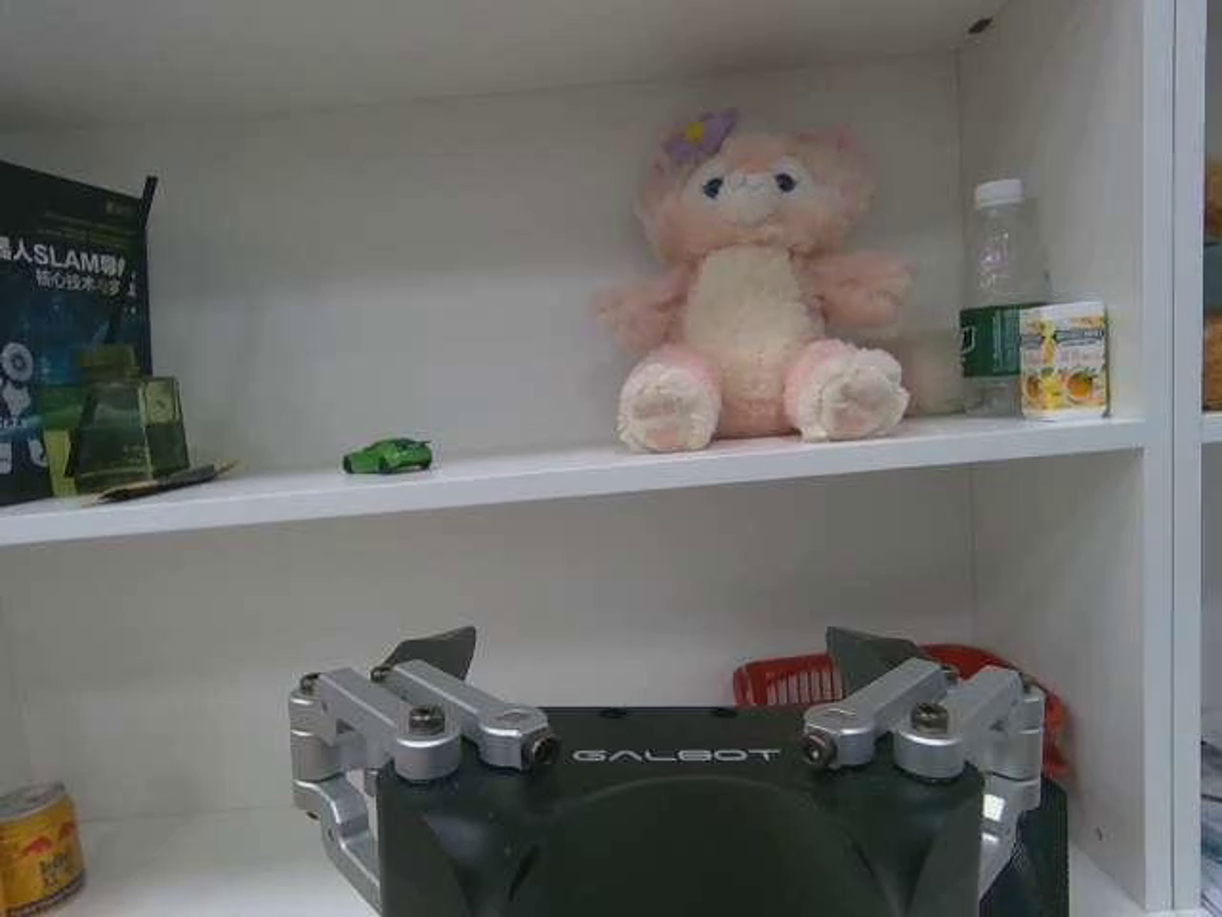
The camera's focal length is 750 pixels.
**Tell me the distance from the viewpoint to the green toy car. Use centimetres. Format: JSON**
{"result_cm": 54}

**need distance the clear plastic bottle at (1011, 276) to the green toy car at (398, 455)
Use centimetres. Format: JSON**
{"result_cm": 48}

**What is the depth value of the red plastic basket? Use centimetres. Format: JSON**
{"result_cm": 74}

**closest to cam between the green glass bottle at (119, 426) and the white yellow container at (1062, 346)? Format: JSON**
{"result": "white yellow container"}

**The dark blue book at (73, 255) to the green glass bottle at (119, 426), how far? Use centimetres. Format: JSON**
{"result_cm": 16}

